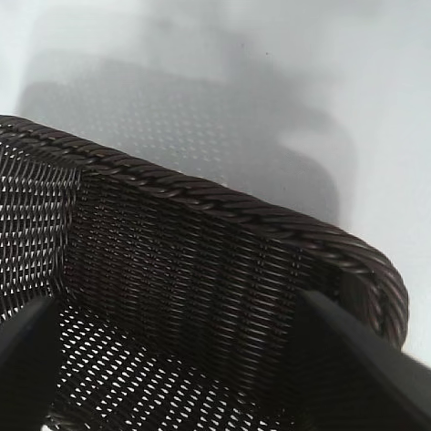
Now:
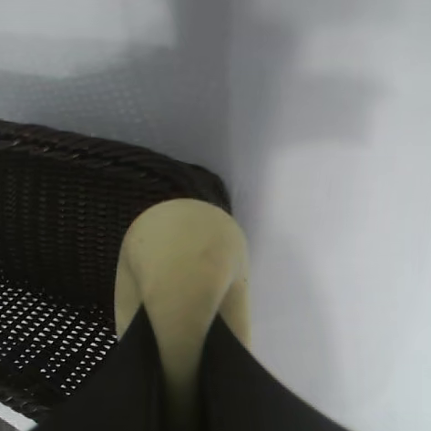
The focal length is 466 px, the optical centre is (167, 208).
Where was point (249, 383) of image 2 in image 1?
on the gripper
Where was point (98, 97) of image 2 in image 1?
hidden
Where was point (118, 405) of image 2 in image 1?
on the gripper
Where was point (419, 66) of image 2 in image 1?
out of view
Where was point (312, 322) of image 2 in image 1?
hidden
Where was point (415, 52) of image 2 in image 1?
out of view
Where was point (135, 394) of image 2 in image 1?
on the gripper
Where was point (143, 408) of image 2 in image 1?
on the gripper
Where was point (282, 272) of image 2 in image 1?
hidden
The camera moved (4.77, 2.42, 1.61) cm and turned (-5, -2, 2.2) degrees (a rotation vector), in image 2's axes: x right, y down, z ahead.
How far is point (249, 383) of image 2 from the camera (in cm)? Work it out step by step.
Match in image 1: it moves with the camera, so can't triangulate
Estimated depth ≈ 7.8 cm
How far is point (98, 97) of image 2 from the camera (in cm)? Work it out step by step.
Match in image 1: hidden, so can't triangulate
Estimated depth ≈ 34.4 cm
